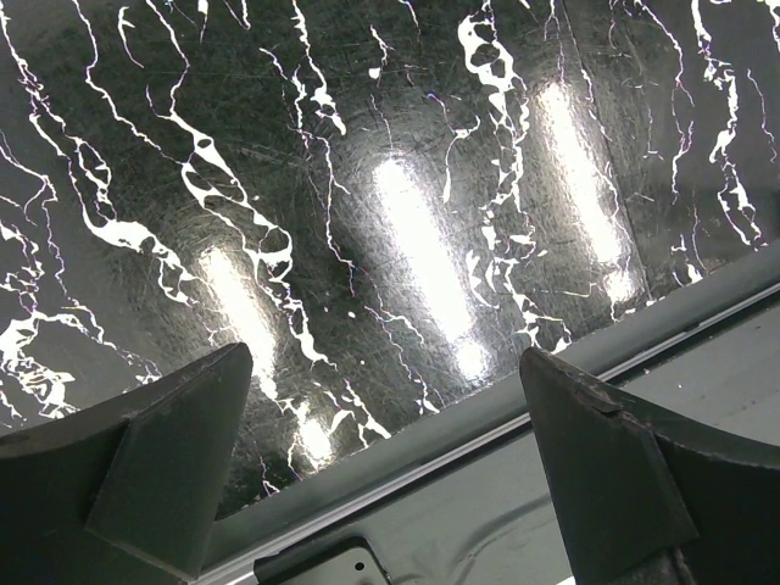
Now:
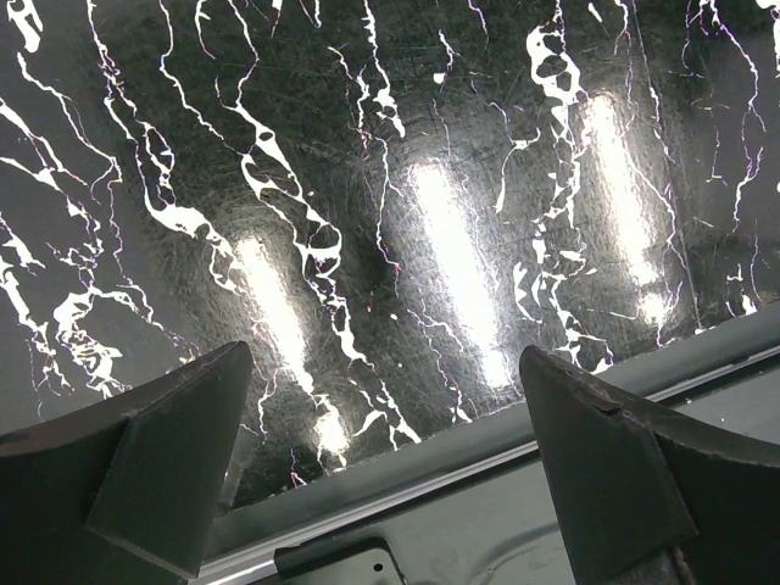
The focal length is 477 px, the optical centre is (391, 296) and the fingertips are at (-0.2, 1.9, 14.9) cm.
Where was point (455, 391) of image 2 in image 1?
[419, 383]
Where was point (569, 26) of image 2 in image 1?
[498, 14]
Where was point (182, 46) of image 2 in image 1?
[107, 57]
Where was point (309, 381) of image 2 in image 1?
[272, 387]
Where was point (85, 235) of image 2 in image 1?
[23, 259]
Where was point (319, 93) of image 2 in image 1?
[255, 95]
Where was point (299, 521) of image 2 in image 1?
[276, 529]
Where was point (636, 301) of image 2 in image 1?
[588, 279]
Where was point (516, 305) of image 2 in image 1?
[472, 292]
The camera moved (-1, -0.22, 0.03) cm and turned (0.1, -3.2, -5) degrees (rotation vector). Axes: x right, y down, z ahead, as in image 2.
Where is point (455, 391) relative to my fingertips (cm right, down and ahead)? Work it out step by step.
Same point in image 1: (419, 383)
Lens distortion: small
Without the rotation = (419, 383) rotated by (-0.1, 3.2, 5) degrees = (438, 388)
Shift in x = 438 - 455 = -17 px
Pixels from centre = 438 - 391 = 47 px
Depth = (focal length · move right - pixels from centre · move ahead) / shift = (477 · (-1) - 47 · 0.03) / (-17) = (-477 - 1.41) / (-17) = -478.41 / (-17) = 28.1 cm
Right of the camera = (x - centre x) · depth / focal length = (455 - 391) · 28.1 / 477 = 3.8 cm
Down from the camera = (y - centre y) · depth / focal length = (391 - 296) · 28.1 / 477 = 5.6 cm
Offset = (right, down, depth) - fingertips = (3.8, 5.6, 28.1) - (-0.2, 1.9, 14.9) = (4.0, 3.7, 13.2) cm
If I closed now, would that point be between the fingertips? no
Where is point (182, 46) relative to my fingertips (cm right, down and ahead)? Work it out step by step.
Same point in image 1: (107, 57)
Lens distortion: small
Without the rotation = (107, 57) rotated by (-0.1, 3.2, 5) degrees = (163, 43)
Shift in x = 163 - 182 = -19 px
Pixels from centre = 163 - 391 = -228 px
Depth = (focal length · move right - pixels from centre · move ahead) / shift = (477 · (-1) - (-228) · 0.03) / (-19) = (-477 - (-6.84)) / (-19) = -470.16 / (-19) = 24.7 cm
Right of the camera ≈ -11.0 cm
Down from the camera ≈ -13.1 cm
Offset = (right, down, depth) - fingertips = (-11.0, -13.1, 24.7) - (-0.2, 1.9, 14.9) = (-10.8, -15.0, 9.8) cm
If I closed now, would that point be between the fingertips? no
